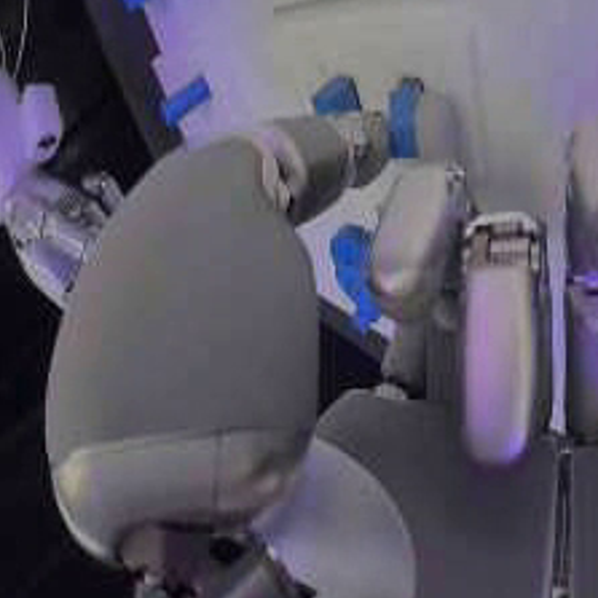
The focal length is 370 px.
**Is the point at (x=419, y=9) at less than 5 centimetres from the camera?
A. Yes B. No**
B

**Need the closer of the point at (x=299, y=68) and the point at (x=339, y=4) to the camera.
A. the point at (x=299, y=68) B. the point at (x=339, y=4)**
B

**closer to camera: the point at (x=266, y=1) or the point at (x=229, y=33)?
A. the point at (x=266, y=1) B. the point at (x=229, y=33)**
A

